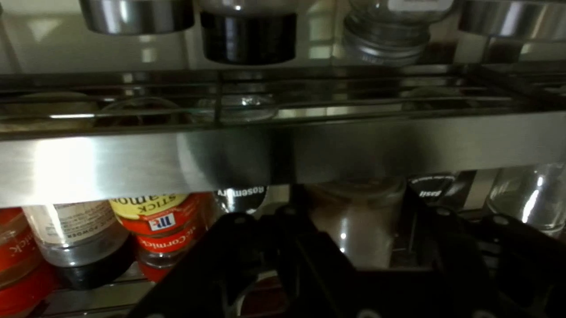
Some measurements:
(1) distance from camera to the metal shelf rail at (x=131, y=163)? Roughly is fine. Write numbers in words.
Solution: eleven centimetres
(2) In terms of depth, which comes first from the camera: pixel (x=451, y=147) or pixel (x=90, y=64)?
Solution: pixel (x=451, y=147)
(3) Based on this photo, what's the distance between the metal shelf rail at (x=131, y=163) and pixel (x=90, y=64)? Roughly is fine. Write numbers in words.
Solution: nine centimetres
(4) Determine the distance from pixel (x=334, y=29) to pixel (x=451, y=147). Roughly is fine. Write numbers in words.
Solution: ten centimetres
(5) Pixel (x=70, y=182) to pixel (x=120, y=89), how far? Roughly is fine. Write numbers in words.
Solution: eight centimetres
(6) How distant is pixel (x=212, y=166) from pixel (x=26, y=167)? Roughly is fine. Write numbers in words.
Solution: six centimetres
